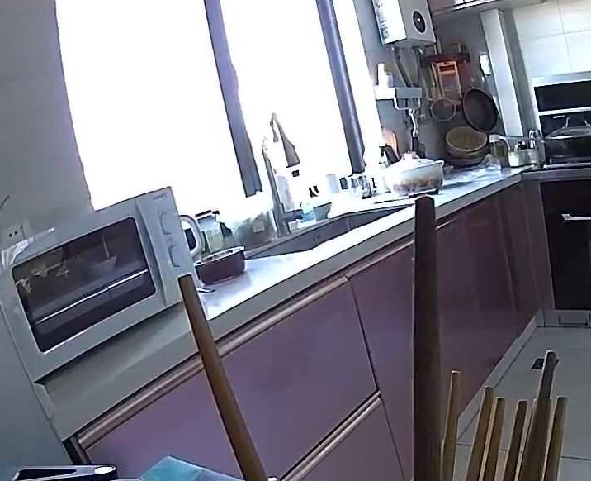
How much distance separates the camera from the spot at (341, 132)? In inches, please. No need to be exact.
94 inches

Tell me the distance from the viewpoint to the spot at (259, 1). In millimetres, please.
2004 millimetres

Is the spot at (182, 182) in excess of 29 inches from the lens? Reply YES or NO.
YES

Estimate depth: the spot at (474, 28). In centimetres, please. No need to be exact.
253 centimetres

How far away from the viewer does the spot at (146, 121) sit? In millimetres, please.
1567 millimetres

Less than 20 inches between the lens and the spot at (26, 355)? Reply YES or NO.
NO

